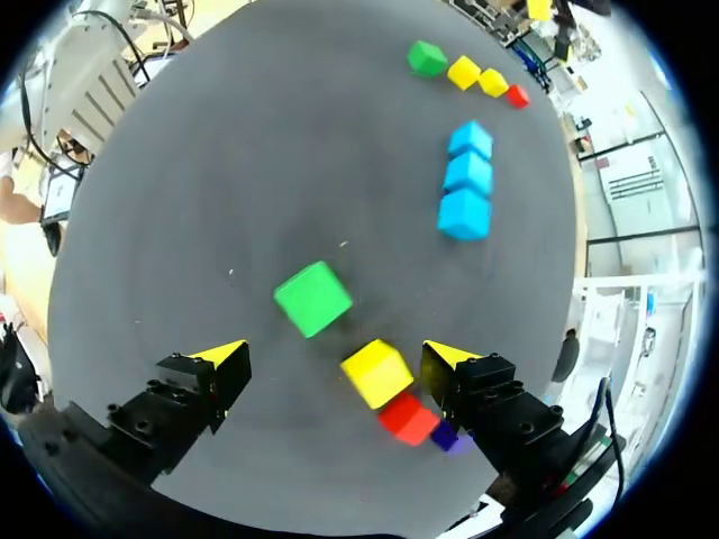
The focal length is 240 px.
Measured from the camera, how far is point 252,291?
0.142 metres

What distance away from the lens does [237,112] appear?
5.56 inches

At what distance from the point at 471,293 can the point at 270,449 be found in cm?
21.9

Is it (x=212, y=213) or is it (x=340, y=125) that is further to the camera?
(x=340, y=125)

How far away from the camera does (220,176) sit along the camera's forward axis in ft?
0.452

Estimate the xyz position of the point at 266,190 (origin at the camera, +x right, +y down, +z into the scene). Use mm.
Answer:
(-50, -47, 147)

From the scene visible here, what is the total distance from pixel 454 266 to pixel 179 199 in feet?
0.719

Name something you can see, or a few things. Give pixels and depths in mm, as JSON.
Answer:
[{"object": "small green cube", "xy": [314, 298], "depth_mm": 122}]

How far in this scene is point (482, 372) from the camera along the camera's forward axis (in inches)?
2.43

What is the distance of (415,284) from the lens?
6.89 inches

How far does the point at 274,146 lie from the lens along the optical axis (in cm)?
14.9

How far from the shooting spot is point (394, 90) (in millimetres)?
181

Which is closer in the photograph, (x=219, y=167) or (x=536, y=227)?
(x=219, y=167)

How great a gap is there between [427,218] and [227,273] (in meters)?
0.154

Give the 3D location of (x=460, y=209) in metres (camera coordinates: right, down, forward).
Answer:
(0.089, -0.039, 0.162)

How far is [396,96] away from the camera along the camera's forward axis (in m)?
0.181

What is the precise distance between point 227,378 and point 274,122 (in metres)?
0.165

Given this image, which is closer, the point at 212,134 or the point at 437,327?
the point at 212,134
